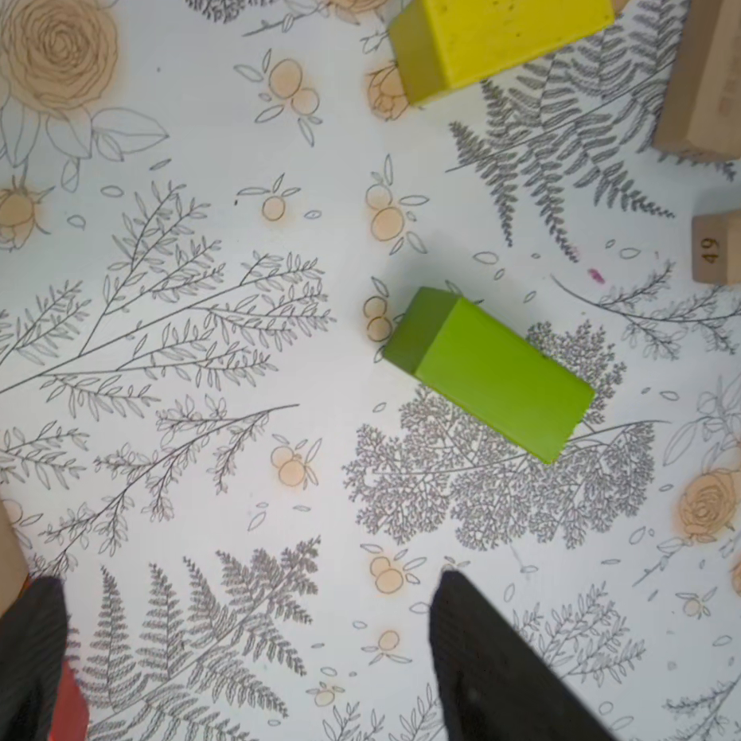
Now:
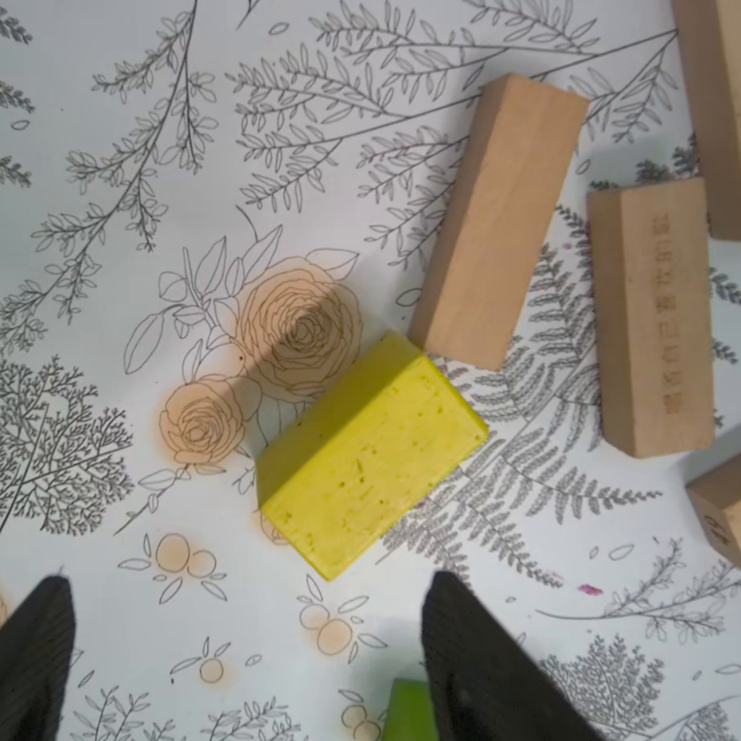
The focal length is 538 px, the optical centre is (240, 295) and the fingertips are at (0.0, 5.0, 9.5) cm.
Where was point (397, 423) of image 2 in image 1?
out of view
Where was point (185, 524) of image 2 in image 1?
[306, 57]
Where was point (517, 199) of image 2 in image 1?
out of view
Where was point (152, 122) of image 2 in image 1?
out of view
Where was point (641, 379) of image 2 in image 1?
[709, 77]
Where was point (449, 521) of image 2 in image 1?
[515, 161]
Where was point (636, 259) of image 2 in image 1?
out of view
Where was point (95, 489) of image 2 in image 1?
out of view
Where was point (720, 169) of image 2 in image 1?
out of view
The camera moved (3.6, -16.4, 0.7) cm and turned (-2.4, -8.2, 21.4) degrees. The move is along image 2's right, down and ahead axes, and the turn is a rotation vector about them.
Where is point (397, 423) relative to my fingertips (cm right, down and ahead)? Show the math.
Match in image 1: out of view, so can't triangulate
Estimated depth ≈ 14.3 cm
Right of the camera ≈ 4.2 cm
Down from the camera ≈ 3.2 cm
From the fingertips = (right, down, depth) - fingertips = (4.2, 3.2, 14.3) - (0.0, 5.0, 9.5) = (4.2, -1.8, 4.8) cm
If I closed now, would that point be between the fingertips? no
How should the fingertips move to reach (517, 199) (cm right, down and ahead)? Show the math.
Match in image 1: out of view, so can't triangulate
Estimated depth ≈ 15.0 cm
Right of the camera ≈ 7.7 cm
Down from the camera ≈ -2.5 cm
From the fingertips = (right, down, depth) - fingertips = (7.7, -2.5, 15.0) - (0.0, 5.0, 9.5) = (7.7, -7.5, 5.5) cm
If I closed now, would that point be between the fingertips? no
